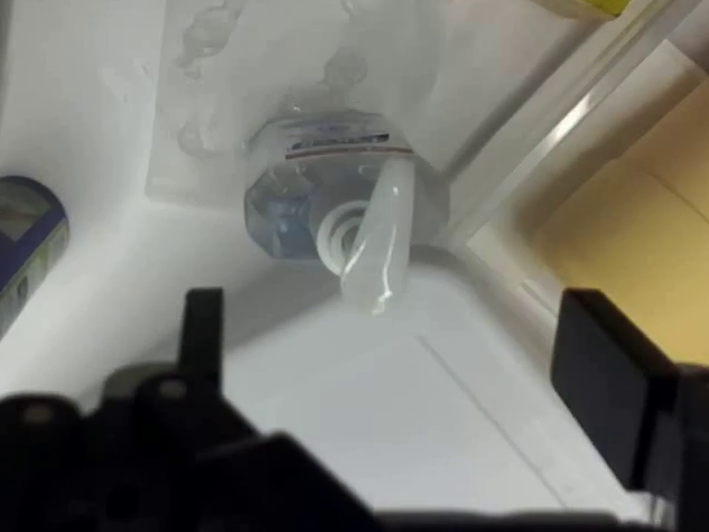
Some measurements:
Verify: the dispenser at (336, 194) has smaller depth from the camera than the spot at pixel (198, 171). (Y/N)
Y.
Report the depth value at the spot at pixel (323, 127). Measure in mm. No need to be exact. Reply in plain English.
About 344 millimeters.
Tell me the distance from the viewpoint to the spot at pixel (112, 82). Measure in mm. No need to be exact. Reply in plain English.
Close to 360 millimeters.
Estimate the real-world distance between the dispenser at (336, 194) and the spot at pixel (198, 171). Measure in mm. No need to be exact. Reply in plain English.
About 145 millimeters, straight-line.
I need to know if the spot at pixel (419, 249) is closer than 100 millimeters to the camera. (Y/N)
N.
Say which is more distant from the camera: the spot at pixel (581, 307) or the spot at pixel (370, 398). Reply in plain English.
Looks like the spot at pixel (370, 398).
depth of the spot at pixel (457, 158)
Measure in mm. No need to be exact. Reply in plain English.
It's 394 millimeters away.
